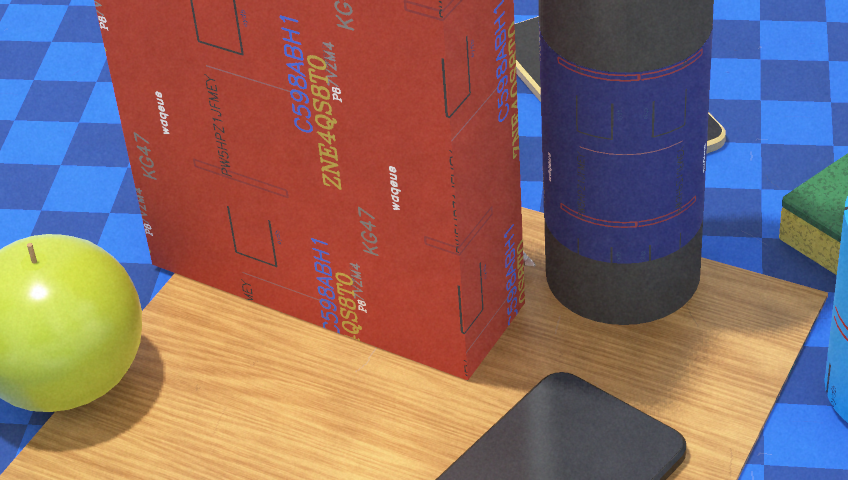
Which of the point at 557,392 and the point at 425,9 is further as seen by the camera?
the point at 557,392

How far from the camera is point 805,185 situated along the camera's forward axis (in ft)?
2.98

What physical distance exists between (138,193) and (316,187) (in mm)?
117

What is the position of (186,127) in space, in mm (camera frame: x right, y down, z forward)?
(-109, -52, 848)

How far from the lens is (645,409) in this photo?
0.84 metres

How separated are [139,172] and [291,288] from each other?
0.304 ft

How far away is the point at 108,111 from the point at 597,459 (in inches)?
15.04

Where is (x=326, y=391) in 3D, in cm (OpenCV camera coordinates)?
(-4.6, 7.1, 86.0)

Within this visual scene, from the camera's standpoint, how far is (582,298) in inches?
34.55

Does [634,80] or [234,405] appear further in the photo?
[234,405]

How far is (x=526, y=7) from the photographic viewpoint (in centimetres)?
108.7

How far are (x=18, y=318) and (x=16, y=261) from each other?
0.099 ft

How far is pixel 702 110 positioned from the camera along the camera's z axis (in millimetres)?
818

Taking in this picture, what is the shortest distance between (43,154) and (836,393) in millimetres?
452

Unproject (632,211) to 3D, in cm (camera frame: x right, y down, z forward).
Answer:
(9.4, -1.3, 83.2)

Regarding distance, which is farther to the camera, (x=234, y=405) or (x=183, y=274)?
(x=183, y=274)

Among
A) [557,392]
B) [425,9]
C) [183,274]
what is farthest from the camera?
[183,274]

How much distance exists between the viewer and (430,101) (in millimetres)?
754

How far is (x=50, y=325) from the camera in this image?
81.1 cm

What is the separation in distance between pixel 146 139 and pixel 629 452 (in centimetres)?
26.9

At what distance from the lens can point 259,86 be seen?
80.4cm

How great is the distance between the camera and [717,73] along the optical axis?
102.7cm

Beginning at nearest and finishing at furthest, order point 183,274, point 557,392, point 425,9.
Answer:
1. point 425,9
2. point 557,392
3. point 183,274
